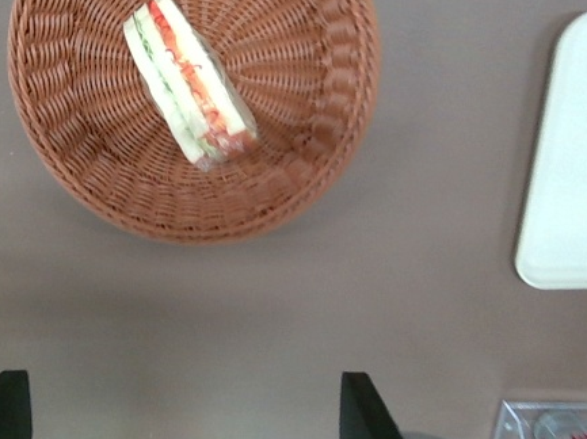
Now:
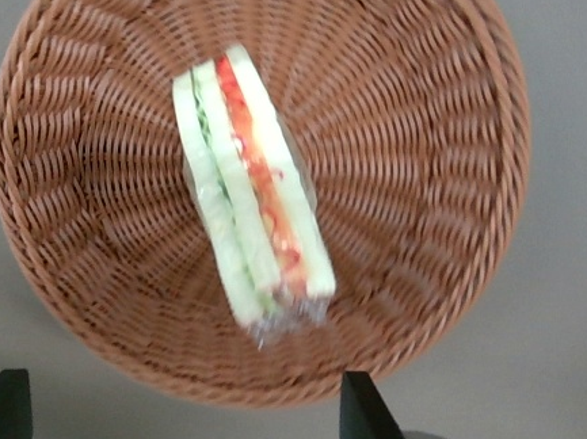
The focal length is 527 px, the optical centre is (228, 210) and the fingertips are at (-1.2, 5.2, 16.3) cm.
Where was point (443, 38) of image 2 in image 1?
out of view
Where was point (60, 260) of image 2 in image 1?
[81, 169]
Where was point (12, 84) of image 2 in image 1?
[18, 54]
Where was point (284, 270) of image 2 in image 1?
[210, 123]
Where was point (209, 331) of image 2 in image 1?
[197, 198]
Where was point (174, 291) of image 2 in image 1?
[165, 177]
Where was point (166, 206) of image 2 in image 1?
[143, 116]
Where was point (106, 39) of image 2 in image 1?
[71, 8]
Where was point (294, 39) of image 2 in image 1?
out of view
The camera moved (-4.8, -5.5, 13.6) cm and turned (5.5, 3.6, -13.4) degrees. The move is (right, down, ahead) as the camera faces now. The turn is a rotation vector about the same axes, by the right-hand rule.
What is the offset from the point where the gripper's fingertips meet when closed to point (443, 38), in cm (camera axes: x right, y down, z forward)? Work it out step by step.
Same point in image 1: out of view, so can't triangulate
Depth by eye: about 28.2 cm
Right of the camera = (x - centre x) * depth / focal length = (443 - 228) * 28.2 / 527 = 11.5 cm
Down from the camera = (y - centre y) * depth / focal length = (38 - 210) * 28.2 / 527 = -9.2 cm
Offset = (right, down, depth) - fingertips = (11.5, -9.2, 28.2) - (-1.2, 5.2, 16.3) = (12.7, -14.4, 11.9) cm
Would closing now pinch that exact spot? no
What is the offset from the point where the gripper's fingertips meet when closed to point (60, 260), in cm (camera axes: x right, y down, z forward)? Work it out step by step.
Same point in image 1: (81, 169)
Lens distortion: small
Without the rotation = (81, 169) rotated by (-5.5, -3.6, 13.4) degrees = (54, 182)
Parallax in y = 182 - 260 = -78 px
Pixels from centre = 182 - 210 = -28 px
Depth = (focal length * move down - pixels from centre * move ahead) / parallax = (527 * (-5.5) - (-28) * 13.6) / (-78) = (-2898.5 - (-380.8)) / (-78) = -2517.7 / (-78) = 32.3 cm
Right of the camera = (x - centre x) * depth / focal length = (60 - 228) * 32.3 / 527 = -10.3 cm
Down from the camera = (y - centre y) * depth / focal length = (260 - 210) * 32.3 / 527 = 3.1 cm
Offset = (right, down, depth) - fingertips = (-10.3, 3.1, 32.3) - (-1.2, 5.2, 16.3) = (-9.1, -2.1, 16.0) cm
Would closing now pinch that exact spot? no
